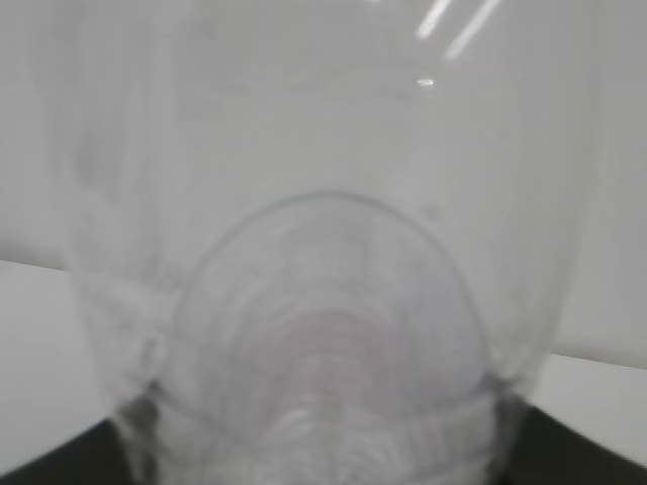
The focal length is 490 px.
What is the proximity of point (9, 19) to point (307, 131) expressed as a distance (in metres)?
0.208

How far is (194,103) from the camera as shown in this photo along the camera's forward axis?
31.5 centimetres

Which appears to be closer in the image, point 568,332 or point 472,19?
point 472,19

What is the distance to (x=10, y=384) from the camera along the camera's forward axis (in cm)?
34.1

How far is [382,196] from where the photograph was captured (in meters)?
0.334

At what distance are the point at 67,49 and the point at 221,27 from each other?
116 millimetres

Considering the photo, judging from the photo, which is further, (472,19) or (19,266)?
(19,266)

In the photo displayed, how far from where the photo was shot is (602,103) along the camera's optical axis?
29.0cm

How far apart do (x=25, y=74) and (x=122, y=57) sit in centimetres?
7.5

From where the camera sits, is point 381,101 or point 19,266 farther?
point 19,266

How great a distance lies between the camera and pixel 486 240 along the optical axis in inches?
13.94

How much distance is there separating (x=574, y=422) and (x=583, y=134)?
195 millimetres

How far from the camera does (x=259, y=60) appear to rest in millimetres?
299

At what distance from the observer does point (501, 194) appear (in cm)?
33.8

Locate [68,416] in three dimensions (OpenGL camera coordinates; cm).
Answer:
(-16.7, -12.5, -32.5)

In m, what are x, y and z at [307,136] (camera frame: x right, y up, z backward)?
(-0.012, 0.056, -0.318)

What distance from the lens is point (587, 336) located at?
0.391 meters

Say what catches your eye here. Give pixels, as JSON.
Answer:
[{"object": "bottle", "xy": [325, 263]}]
